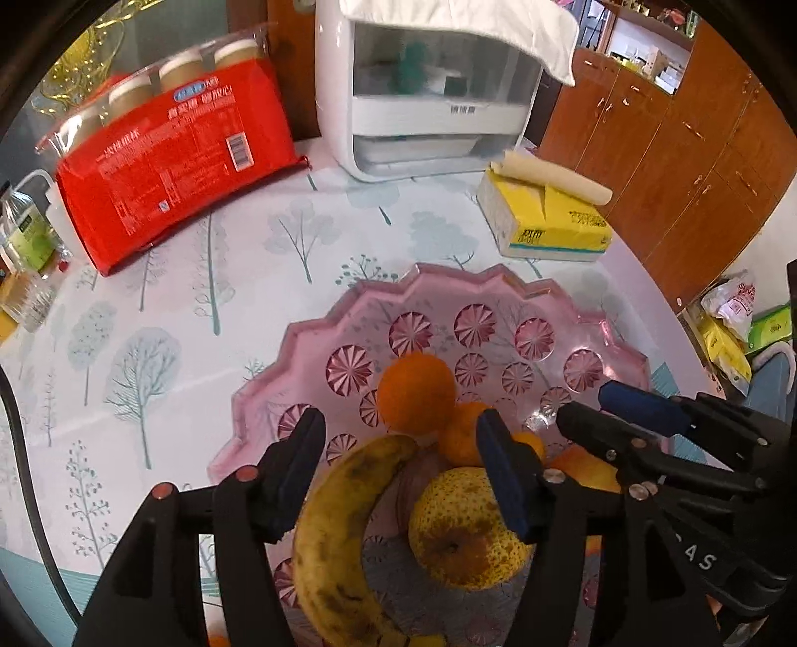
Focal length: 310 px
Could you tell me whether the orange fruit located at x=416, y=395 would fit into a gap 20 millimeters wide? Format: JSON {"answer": false}
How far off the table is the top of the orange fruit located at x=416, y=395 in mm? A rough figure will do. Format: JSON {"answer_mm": 58}
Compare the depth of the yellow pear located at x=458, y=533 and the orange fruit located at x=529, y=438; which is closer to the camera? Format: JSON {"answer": "yellow pear"}
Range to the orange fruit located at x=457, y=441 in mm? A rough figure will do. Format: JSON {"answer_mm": 164}
